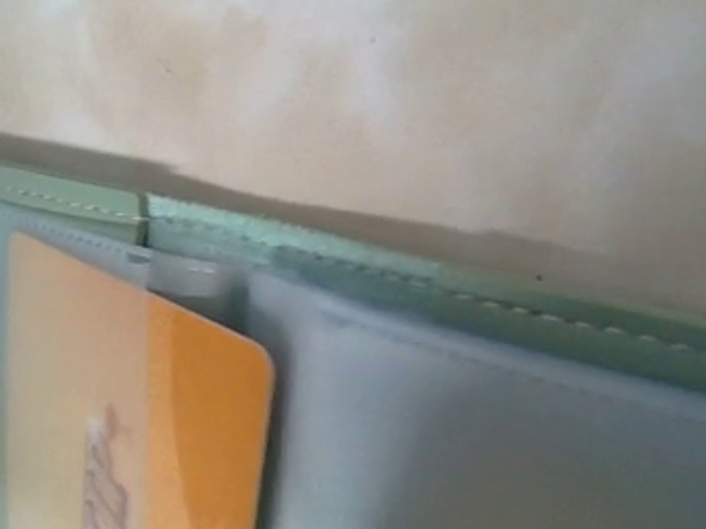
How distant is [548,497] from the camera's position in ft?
0.256

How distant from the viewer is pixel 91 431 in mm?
113

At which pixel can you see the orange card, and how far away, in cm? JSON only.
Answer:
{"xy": [130, 470], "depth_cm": 10.8}

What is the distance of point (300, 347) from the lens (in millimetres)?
93

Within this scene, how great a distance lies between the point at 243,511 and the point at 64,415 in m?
0.036

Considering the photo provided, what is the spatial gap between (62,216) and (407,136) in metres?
0.055

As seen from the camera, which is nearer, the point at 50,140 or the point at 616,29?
the point at 616,29

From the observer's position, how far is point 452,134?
8.5 cm

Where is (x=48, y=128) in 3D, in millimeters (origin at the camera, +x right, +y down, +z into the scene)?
(-45, -20, 122)

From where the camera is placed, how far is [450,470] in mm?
84

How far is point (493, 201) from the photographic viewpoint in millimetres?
83

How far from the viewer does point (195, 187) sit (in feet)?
0.349

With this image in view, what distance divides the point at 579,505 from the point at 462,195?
0.033m

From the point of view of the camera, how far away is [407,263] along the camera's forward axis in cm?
8.9

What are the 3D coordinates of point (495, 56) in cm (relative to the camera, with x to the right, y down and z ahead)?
(1.4, -2.0, 8.1)

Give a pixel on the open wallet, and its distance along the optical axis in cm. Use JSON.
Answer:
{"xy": [553, 486], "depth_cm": 7.8}

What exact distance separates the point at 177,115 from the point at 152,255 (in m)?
0.019

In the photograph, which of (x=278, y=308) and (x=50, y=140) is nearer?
(x=278, y=308)

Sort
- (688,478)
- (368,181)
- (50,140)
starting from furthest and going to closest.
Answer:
1. (50,140)
2. (368,181)
3. (688,478)
